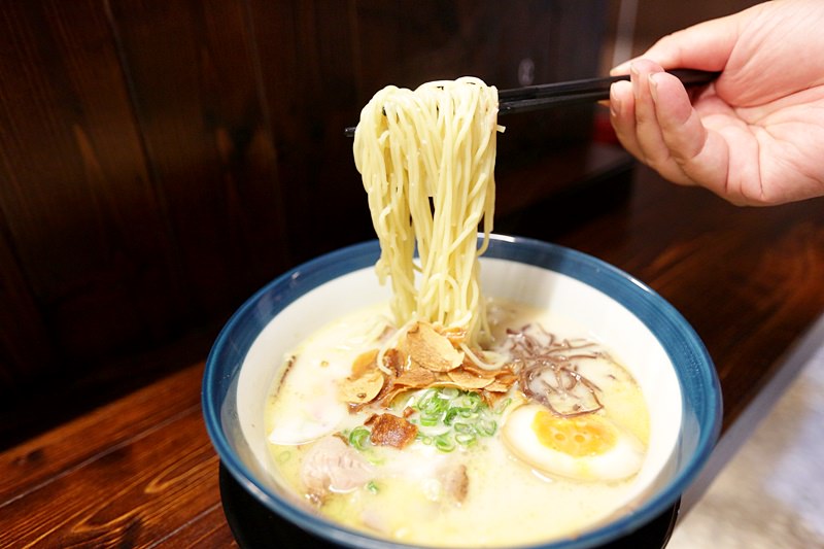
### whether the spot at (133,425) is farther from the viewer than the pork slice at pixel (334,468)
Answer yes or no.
yes

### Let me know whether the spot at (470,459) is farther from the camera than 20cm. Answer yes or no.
yes

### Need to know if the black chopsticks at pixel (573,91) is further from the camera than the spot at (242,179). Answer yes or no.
no

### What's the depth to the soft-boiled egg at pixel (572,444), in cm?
32.7cm, roughly.

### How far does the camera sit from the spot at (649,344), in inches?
Its depth is about 14.0in.

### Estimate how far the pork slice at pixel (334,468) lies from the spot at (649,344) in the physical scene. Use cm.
About 14.5cm, straight-line.

